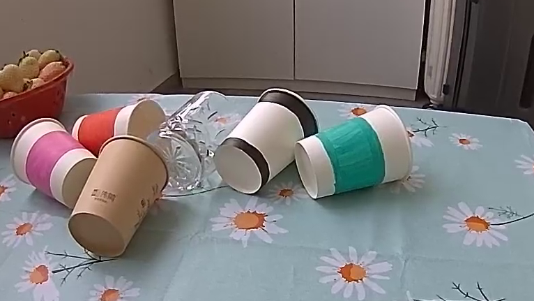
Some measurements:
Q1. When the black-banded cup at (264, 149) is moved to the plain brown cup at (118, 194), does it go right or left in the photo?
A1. Left.

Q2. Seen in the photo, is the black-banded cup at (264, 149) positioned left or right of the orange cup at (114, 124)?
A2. Right.

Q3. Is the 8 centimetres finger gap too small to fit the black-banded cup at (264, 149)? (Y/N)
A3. N.

